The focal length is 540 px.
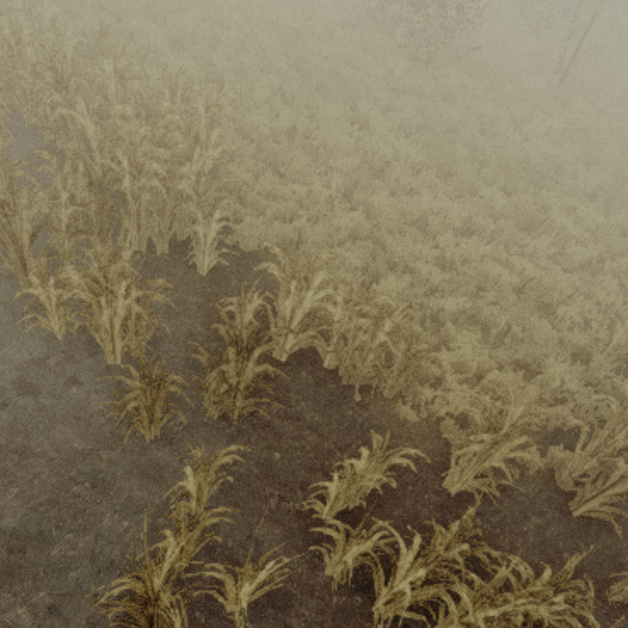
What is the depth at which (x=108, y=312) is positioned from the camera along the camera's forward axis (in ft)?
19.9

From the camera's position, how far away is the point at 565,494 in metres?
6.84

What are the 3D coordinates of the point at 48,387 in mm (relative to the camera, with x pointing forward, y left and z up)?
(6401, 3068, -854)

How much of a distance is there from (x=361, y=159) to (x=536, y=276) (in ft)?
13.7

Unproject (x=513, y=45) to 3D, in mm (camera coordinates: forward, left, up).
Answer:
(16510, -6080, 8154)

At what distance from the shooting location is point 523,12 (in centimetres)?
1920

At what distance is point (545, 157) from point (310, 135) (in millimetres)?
5528

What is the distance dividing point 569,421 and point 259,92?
848cm

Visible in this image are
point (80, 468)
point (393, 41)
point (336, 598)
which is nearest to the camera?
point (336, 598)

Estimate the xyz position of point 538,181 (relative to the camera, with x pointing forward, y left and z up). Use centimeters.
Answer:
(1174, -490, 288)

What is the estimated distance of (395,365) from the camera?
253 inches

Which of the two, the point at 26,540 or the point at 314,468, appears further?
the point at 314,468

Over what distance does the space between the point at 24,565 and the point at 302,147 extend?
8.25 meters

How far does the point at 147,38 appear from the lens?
12.1 m

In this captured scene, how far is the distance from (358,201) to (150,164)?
3783mm

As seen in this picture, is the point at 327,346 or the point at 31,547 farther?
the point at 327,346

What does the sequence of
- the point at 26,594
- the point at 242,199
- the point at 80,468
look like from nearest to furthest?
the point at 26,594
the point at 80,468
the point at 242,199

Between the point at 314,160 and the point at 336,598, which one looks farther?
the point at 314,160

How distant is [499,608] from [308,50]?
39.7 feet

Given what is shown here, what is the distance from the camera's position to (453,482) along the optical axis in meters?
6.39

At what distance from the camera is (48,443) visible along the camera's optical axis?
596 centimetres

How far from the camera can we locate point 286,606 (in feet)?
17.5

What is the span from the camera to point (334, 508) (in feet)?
18.5
